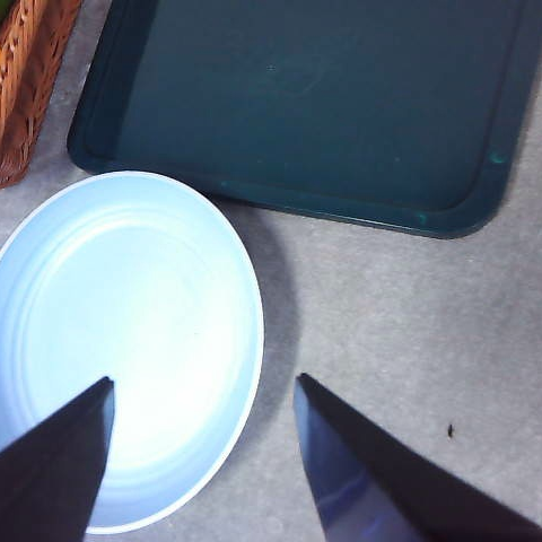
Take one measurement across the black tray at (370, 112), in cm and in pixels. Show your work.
Actual size ≈ 26.6 cm
Edge pixels: (96, 52), (521, 122)
Size in the image = sqrt((521 - 96)^2 + (122 - 52)^2) = 431 px
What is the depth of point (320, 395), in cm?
10.7
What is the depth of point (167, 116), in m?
0.33
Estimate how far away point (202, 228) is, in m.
0.29
